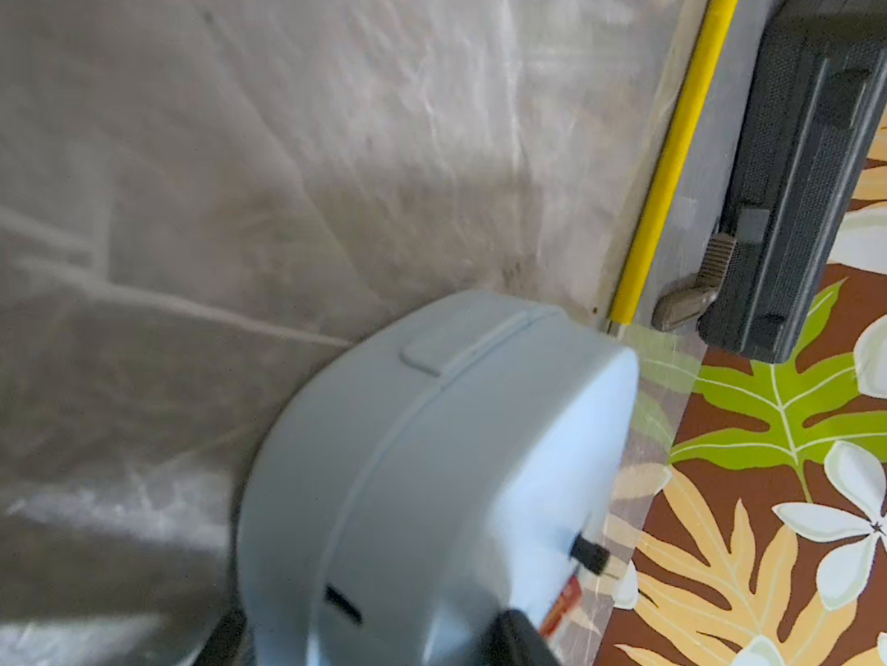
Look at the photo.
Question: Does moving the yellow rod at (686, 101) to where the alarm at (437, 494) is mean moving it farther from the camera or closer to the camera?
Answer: closer

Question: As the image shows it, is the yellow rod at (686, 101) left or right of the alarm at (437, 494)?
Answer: right

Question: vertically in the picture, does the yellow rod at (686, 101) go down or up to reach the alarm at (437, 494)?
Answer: down

